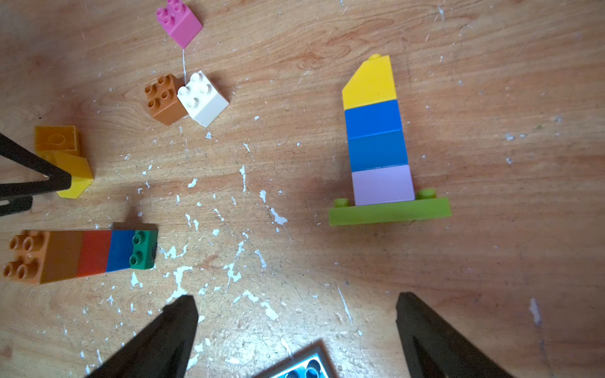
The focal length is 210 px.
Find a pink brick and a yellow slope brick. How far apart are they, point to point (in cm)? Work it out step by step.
Pink brick: pixel (381, 185), depth ~ 12.3 cm
Yellow slope brick: pixel (368, 88), depth ~ 13.6 cm
Offset across the image ~ 5.8 cm
Depth offset = 13.6 - 12.3 = 1.3 cm
Total distance = sqrt(offset across the image**2 + depth offset**2) = sqrt(5.8**2 + 1.3**2) = 5.9 cm
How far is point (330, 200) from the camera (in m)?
0.161
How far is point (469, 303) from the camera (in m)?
0.128
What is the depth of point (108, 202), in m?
0.223
